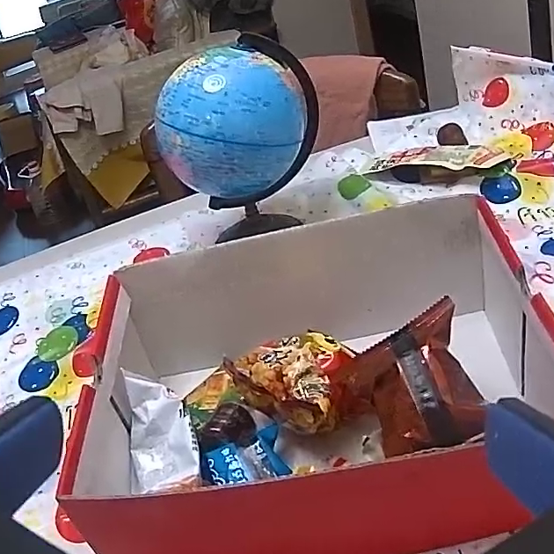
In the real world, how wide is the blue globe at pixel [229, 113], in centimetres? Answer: That'd be about 13.3cm.
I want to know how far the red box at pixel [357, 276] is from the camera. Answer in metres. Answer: 0.493m, roughly.
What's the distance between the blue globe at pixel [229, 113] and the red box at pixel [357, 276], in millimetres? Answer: Straight line: 172mm.
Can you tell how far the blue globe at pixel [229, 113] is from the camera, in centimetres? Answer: Roughly 53.7cm.
